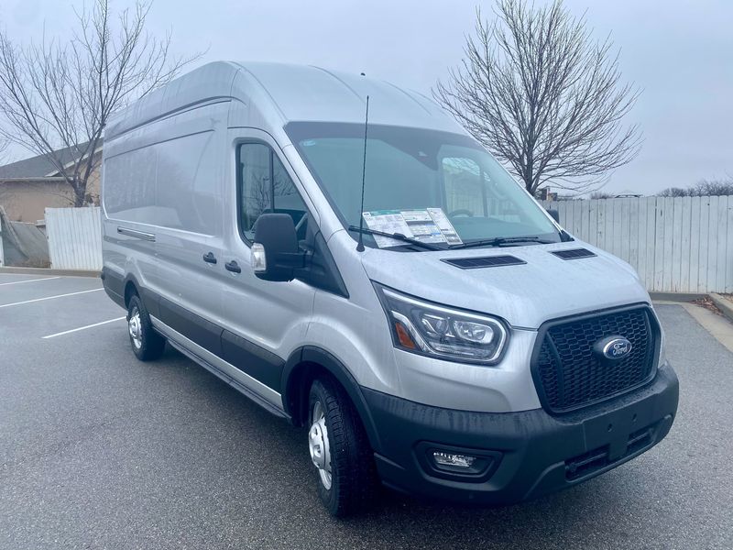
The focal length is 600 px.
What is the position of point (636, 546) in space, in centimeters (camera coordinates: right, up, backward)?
(139, -140, -310)

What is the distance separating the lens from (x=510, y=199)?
4.24 m

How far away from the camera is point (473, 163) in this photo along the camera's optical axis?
4332 mm

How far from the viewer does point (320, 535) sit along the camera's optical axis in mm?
3240

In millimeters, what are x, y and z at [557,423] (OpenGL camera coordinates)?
(856, -667, -2697)

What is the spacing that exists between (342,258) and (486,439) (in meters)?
1.15

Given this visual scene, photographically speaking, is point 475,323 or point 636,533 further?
point 636,533

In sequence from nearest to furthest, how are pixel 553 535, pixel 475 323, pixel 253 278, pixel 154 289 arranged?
pixel 475 323 → pixel 553 535 → pixel 253 278 → pixel 154 289

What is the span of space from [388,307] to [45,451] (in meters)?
3.16

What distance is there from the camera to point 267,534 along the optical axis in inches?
128

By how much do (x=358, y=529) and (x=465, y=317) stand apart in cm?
143

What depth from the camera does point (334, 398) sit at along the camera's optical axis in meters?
3.25

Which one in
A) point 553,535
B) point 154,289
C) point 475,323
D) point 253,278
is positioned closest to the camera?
point 475,323

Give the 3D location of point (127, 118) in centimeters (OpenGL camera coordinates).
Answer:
(-279, 182, -702)

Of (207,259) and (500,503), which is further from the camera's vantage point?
(207,259)

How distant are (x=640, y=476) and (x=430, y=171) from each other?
2400 millimetres

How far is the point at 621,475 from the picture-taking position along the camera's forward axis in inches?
154

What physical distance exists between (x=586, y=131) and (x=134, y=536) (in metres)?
12.7

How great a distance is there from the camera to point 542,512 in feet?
11.3

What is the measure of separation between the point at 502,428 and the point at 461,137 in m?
2.51

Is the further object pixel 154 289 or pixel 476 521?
pixel 154 289

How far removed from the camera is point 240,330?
427cm

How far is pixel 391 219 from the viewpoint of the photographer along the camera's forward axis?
3.40 meters
